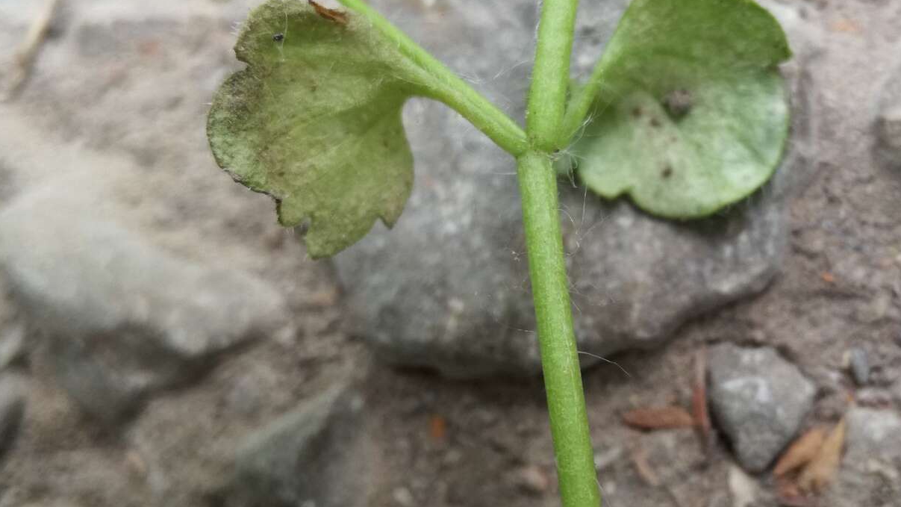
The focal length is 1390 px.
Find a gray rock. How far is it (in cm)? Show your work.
Pixel: (480, 227)
Edge pixels: (384, 7), (681, 323)
Size in the image = √((681 - 384)² + (323 - 7)²) = 434 px
Real size ≈ 4.5 cm
Depth = focal length · real size / size in the image = 1390 · 4.5 / 434 = 14.4 cm
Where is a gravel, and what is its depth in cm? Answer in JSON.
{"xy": [121, 301], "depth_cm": 15.0}
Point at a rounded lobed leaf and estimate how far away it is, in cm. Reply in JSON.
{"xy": [316, 122], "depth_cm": 13.1}
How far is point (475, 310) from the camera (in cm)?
14.4
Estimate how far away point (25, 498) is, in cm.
14.8
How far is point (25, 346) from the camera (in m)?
0.15
